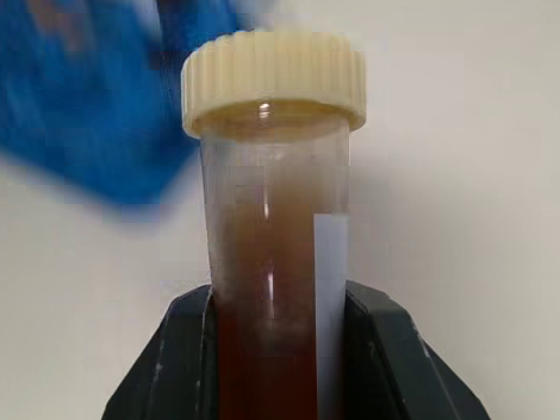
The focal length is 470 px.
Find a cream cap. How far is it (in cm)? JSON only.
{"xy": [257, 65], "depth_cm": 7.5}
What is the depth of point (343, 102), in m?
0.08
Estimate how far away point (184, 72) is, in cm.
8.5
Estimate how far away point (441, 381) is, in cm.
6.3
